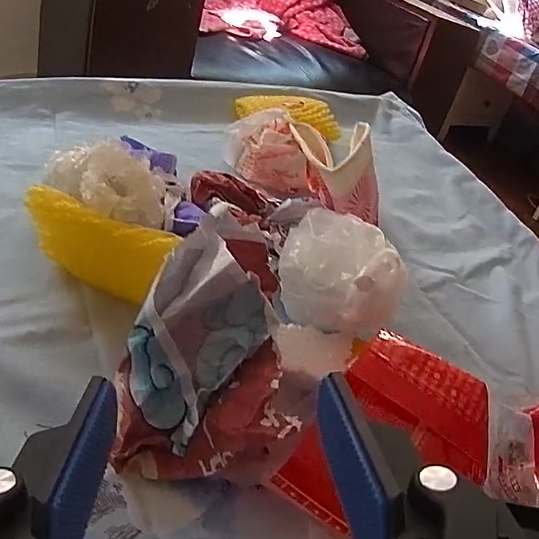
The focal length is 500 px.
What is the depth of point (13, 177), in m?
0.288
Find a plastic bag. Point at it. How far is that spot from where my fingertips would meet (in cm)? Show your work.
Where the fingertips would meet: at (218, 392), depth ≈ 13.1 cm
Plastic bag: at (341, 277), depth ≈ 20.3 cm
Forward = object depth − fingertip depth = 20.3 − 13.1 = 7.2 cm
Right of the fingertips ≈ 5.2 cm
Down from the fingertips ≈ -2.9 cm
Total distance = √(forward² + right² + down²) = √(7.2² + 5.2² + (-2.9)²) = 9.3 cm
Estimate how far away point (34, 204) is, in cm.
19.3
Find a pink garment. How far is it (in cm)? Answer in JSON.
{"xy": [261, 9], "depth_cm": 111.7}
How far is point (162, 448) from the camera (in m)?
0.164
